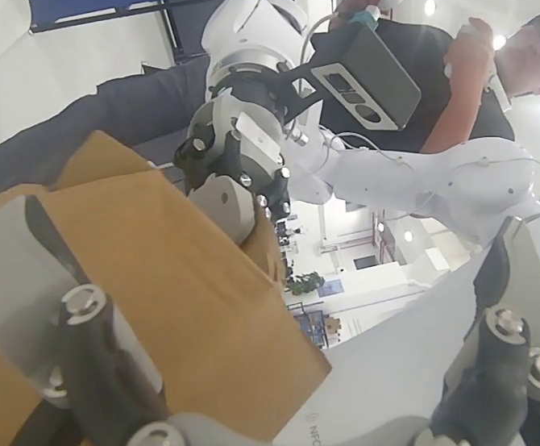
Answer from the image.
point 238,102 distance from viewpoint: 10.6 inches
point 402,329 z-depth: 15.4 inches
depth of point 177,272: 6.1 inches
